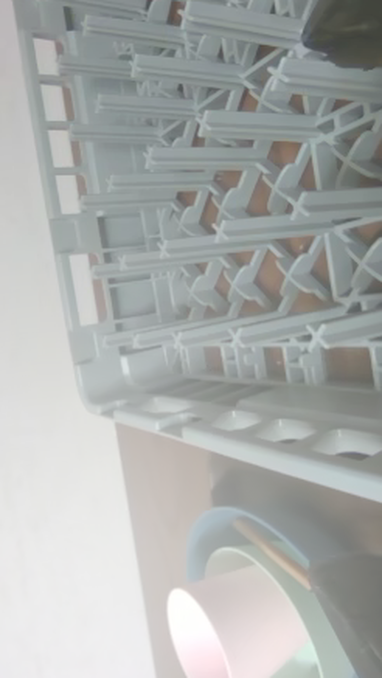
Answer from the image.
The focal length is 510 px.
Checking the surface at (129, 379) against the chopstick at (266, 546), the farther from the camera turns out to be the surface at (129, 379).
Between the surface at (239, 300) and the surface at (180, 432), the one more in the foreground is the surface at (180, 432).
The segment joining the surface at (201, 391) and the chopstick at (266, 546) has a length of 0.11m.
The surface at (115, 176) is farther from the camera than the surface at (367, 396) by 0.08m.
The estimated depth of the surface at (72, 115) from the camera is 0.44m.
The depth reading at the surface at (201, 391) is 0.38m.
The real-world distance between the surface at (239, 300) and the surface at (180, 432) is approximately 0.11m.
